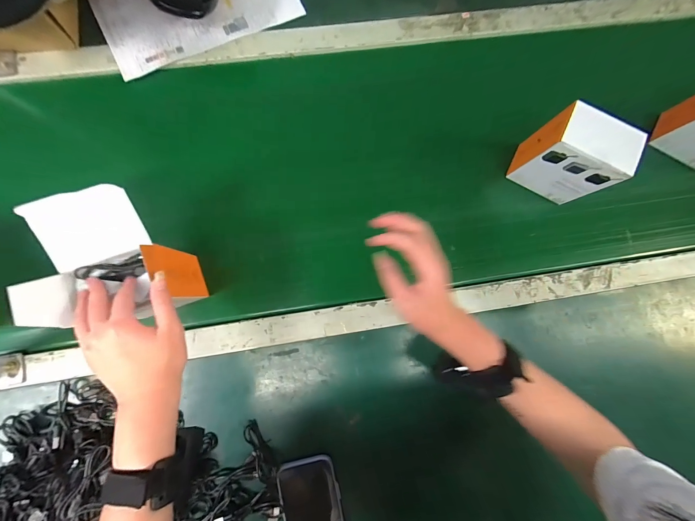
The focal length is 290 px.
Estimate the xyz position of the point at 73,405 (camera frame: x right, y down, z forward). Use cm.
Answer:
(-35.8, 18.9, 38.4)

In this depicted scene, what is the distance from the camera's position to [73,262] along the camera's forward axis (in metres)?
0.310

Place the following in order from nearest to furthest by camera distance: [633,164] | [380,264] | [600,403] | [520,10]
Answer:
[380,264] < [633,164] < [520,10] < [600,403]

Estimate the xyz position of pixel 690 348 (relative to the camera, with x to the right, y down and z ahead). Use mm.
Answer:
(525, 134, 450)

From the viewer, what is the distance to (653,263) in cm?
46.6

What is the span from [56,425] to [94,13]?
23.01 inches

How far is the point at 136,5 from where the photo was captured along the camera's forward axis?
17.64 inches

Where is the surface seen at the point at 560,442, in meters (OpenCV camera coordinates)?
(0.209, 0.178, 0.289)

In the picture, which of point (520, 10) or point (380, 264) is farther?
point (520, 10)

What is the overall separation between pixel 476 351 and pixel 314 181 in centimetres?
42.0

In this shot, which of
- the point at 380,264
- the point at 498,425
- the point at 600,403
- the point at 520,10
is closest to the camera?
the point at 380,264

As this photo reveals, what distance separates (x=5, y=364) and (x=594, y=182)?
2.637 ft

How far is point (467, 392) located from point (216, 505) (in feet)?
1.255

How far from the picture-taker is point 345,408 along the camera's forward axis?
0.519m

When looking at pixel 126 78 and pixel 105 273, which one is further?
pixel 126 78

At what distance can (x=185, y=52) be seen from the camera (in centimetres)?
45.1

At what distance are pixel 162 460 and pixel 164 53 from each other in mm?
538

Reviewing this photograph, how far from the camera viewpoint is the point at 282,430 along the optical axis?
40.1cm

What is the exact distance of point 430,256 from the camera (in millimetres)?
293

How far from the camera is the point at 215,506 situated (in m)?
0.376

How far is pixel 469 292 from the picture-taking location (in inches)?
16.96

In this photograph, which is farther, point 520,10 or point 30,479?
point 520,10

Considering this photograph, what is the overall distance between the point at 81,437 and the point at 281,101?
590 mm
